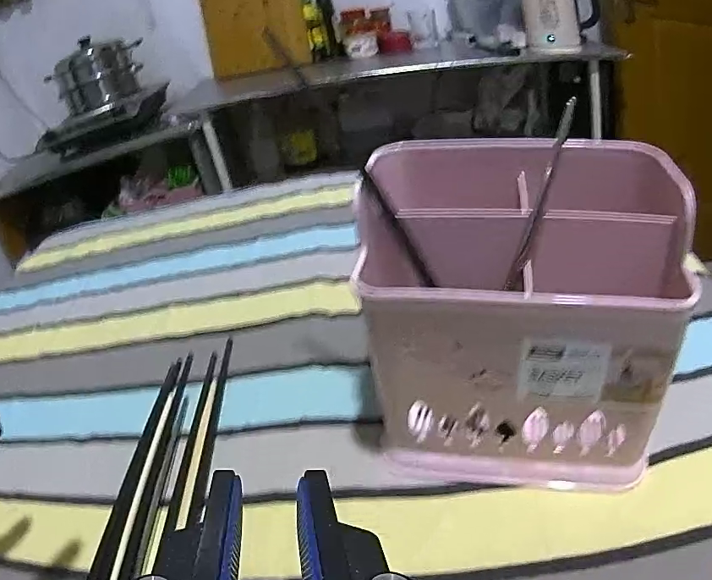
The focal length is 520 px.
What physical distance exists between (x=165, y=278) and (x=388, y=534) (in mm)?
352

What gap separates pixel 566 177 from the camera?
0.812 feet

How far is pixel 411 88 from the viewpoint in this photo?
4.981 feet

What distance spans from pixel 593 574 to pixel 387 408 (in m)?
0.128

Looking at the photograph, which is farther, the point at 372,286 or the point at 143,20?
the point at 143,20

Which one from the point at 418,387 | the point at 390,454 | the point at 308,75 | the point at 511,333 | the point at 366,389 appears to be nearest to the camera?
the point at 511,333

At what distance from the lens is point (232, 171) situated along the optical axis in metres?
1.361

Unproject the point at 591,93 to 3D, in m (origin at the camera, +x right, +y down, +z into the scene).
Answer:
(0.630, -0.520, 1.199)

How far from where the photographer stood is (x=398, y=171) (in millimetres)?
267

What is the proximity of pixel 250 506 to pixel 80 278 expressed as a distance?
0.396 metres

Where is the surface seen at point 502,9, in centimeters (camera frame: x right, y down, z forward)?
(43.7, -78.5, 127.2)

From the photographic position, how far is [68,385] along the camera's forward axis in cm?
36.5

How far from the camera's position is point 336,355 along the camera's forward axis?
34.6 cm

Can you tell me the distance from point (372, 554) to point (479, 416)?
6.06 inches

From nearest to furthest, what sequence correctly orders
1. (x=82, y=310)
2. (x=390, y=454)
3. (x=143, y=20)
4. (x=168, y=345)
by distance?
1. (x=390, y=454)
2. (x=168, y=345)
3. (x=82, y=310)
4. (x=143, y=20)

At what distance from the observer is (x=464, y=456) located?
0.247 m

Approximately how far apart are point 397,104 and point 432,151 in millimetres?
1369

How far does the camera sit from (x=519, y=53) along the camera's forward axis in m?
1.140

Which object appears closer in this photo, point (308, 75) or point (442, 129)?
point (308, 75)

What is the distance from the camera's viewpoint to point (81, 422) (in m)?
0.325

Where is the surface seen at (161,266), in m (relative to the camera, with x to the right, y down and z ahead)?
(-0.199, -0.027, 0.511)

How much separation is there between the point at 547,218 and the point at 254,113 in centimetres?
141.1

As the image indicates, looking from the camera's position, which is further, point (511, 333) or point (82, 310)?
point (82, 310)
